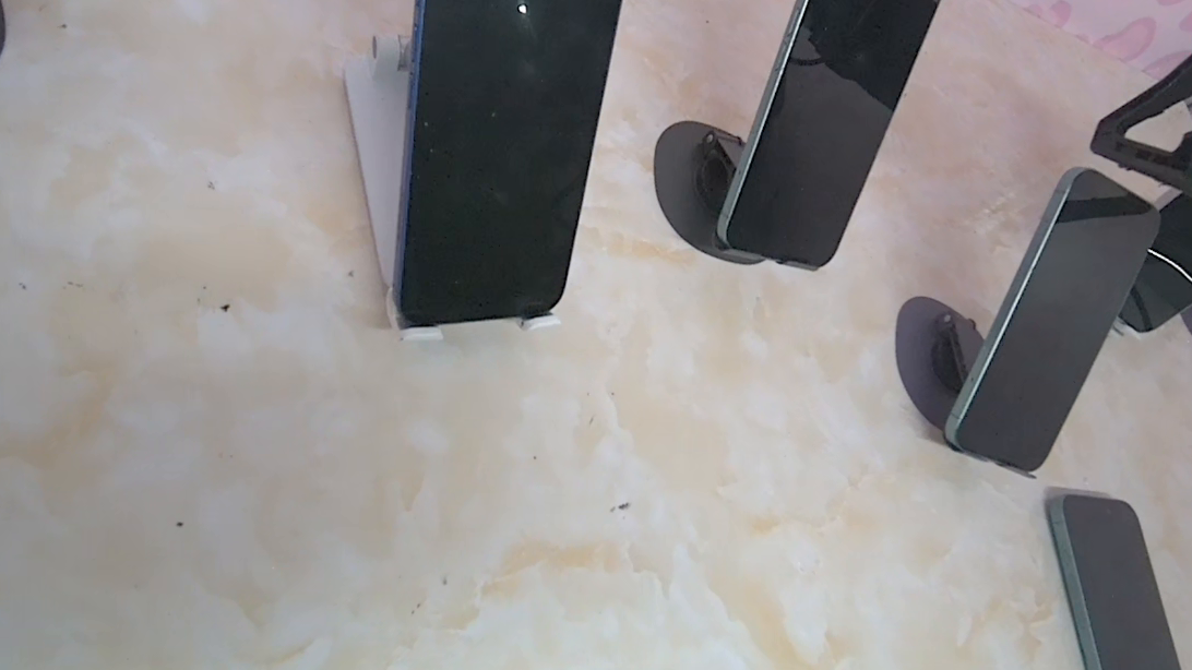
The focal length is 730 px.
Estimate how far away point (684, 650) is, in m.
0.30
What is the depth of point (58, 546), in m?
0.22
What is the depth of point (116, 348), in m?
0.25
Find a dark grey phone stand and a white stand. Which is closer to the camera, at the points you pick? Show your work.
Dark grey phone stand: at (692, 153), depth ≈ 40.8 cm
White stand: at (372, 75), depth ≈ 32.6 cm
Depths: 32.6 < 40.8
Closer: white stand
